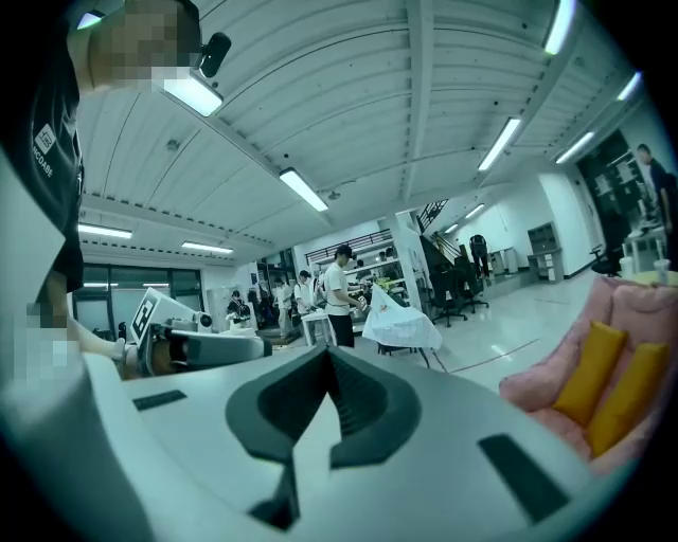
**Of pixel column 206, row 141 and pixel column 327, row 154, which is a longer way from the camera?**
pixel column 327, row 154

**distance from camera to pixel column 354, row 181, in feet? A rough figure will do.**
8 ft

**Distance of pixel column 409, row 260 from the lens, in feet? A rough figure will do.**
10 ft

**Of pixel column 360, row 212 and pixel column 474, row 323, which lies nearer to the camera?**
pixel column 474, row 323

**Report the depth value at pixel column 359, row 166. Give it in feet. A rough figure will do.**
7 ft

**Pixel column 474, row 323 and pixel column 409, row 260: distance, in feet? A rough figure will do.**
6 ft

